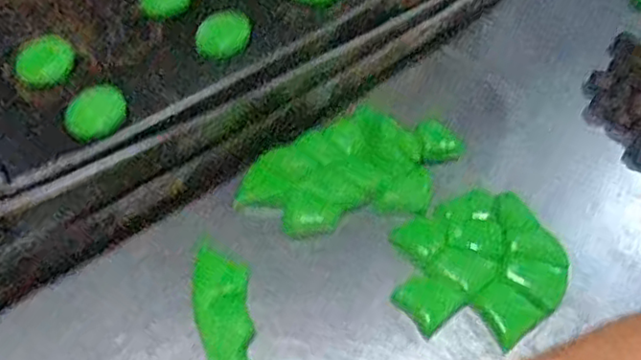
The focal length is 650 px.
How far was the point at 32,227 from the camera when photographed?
58.3cm

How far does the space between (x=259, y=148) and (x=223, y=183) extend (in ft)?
0.156

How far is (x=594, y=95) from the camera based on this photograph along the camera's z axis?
0.727 metres

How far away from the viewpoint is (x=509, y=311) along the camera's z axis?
22.15 inches

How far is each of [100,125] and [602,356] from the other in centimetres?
47.6

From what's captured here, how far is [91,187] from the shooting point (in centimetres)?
60.0

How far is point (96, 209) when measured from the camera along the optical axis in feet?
1.982

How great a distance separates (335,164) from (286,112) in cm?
7.1

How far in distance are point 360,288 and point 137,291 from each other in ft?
0.655

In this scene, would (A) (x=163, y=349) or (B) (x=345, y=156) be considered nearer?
(A) (x=163, y=349)

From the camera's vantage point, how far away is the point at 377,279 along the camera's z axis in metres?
0.589

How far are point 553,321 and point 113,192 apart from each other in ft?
1.347

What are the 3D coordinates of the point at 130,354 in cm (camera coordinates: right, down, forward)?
(-16.0, 14.8, 56.3)

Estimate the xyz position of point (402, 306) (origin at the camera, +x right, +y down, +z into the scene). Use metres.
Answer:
(0.073, 0.112, 0.572)

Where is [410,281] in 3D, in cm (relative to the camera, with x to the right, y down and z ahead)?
(8.1, 9.1, 58.3)

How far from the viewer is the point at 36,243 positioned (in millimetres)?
585

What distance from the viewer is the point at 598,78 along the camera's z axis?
0.711m

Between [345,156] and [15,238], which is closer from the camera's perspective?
[15,238]

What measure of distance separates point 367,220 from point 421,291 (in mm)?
83

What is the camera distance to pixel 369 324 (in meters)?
0.570
